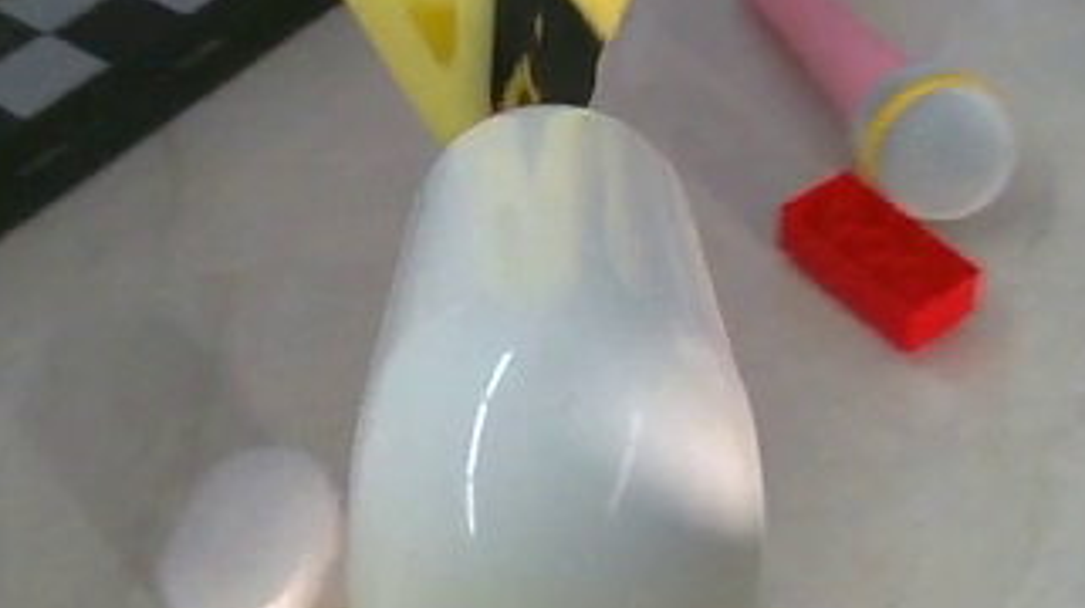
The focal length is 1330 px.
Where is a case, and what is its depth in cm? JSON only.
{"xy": [552, 511], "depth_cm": 5.7}
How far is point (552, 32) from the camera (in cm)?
11.9
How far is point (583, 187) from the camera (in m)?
0.075
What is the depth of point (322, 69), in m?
0.570
